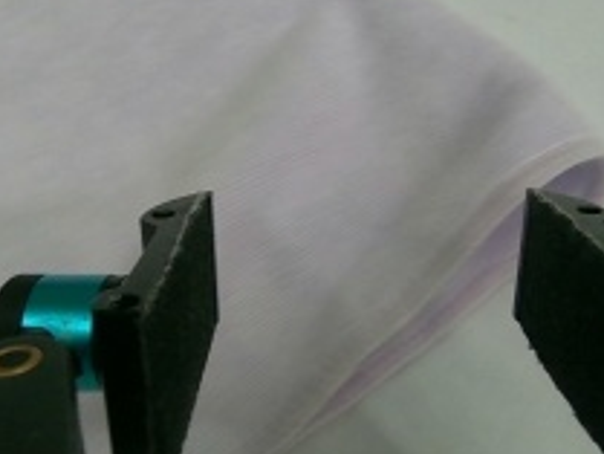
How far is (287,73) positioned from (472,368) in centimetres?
9.1

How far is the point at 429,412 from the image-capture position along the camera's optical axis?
5.16 inches

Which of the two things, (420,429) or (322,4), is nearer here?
(420,429)

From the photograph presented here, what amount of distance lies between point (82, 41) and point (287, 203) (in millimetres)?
81

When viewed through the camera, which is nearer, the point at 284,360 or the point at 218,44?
the point at 284,360

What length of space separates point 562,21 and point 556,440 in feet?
0.375

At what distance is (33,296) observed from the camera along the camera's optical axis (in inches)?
3.15

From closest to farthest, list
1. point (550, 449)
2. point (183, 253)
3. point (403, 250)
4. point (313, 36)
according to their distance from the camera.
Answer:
1. point (183, 253)
2. point (550, 449)
3. point (403, 250)
4. point (313, 36)

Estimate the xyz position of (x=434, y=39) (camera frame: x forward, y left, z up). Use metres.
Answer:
(0.175, -0.037, 0.053)

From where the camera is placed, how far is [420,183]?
0.155 meters

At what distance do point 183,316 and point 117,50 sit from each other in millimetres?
120

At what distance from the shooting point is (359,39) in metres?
0.176

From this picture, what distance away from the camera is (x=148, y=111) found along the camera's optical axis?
16.8cm

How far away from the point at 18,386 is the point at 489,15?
160 mm

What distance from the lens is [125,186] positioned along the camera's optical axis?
15.8 cm

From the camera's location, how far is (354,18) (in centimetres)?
17.9

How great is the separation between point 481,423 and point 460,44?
10.1 cm

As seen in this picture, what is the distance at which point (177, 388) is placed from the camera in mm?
79

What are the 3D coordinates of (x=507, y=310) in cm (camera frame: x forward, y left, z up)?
(14.0, -4.6, -1.9)

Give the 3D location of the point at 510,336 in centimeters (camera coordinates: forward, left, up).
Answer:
(13.7, -4.5, -2.4)

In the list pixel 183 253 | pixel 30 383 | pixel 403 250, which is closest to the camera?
pixel 30 383

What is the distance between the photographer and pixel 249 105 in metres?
0.168

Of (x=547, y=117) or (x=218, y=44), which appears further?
(x=218, y=44)
